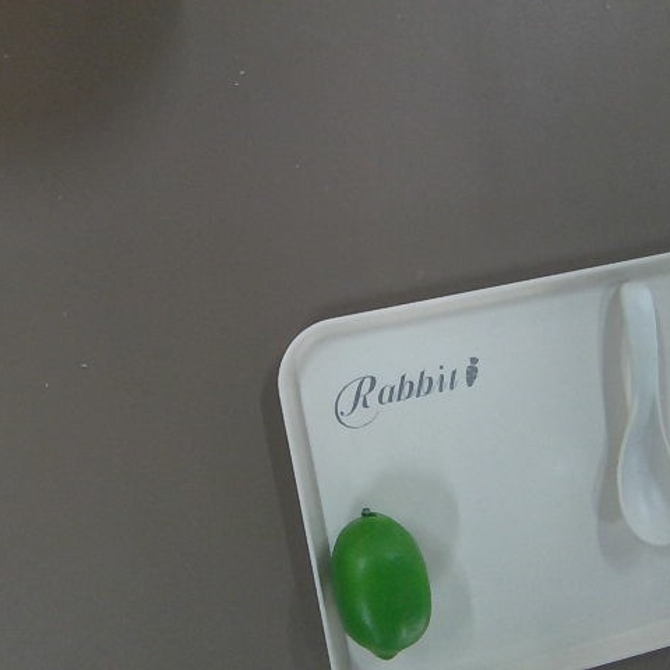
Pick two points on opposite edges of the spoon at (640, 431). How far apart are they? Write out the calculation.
True size ≈ 14.7 cm
Edges: (619, 292), (658, 544)
Size in the image = sqrt((658 - 619)^2 + (544 - 292)^2) = 255 px
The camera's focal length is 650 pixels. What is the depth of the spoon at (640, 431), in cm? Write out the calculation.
Distance from the camera = focal length * true size / size in the image = 650 * 14.7 / 255 = 37.5 cm
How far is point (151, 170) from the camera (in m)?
0.362
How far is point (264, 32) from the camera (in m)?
0.370
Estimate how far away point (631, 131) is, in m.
0.392
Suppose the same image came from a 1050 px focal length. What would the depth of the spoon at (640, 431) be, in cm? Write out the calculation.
Distance from the camera = focal length * true size / size in the image = 1050 * 14.7 / 255 = 60.5 cm
